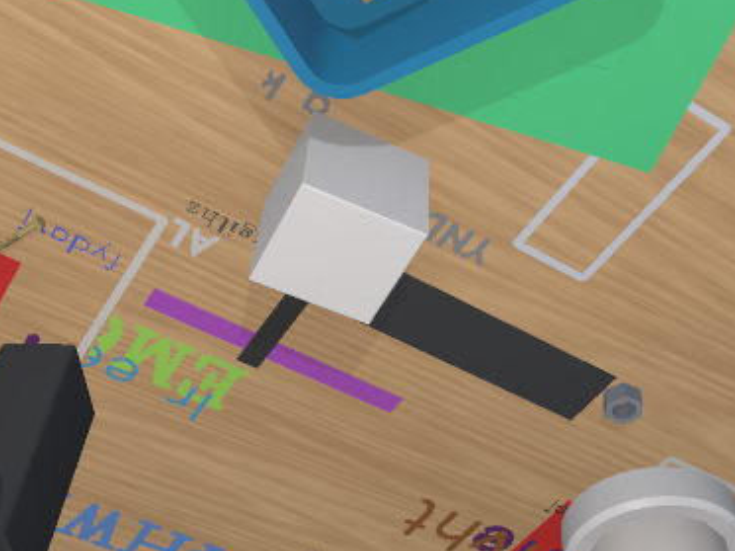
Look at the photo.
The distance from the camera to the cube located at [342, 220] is 37 centimetres.
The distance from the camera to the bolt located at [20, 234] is 43 centimetres.
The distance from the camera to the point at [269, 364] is 48 centimetres.
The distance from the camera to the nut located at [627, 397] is 47 centimetres.
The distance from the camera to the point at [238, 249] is 44 centimetres.
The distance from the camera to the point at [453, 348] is 47 centimetres.
